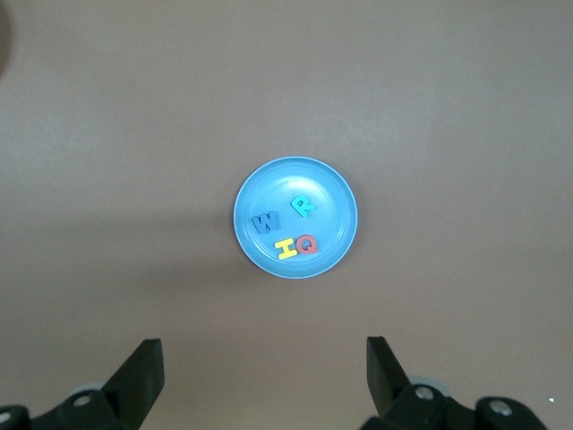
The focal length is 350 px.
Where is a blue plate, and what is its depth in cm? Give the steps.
Pixel: (295, 217)
Opposite edges: (234, 217), (356, 217)
Size in the image = 356 − 234 = 122 px
Physical size ≈ 19.6 cm
Distance from the camera = focal length × physical size / size in the image = 350 × 19.6 / 122 = 56.2 cm
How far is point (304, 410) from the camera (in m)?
0.62
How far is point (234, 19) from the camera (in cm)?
53.5
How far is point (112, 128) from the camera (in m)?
0.56
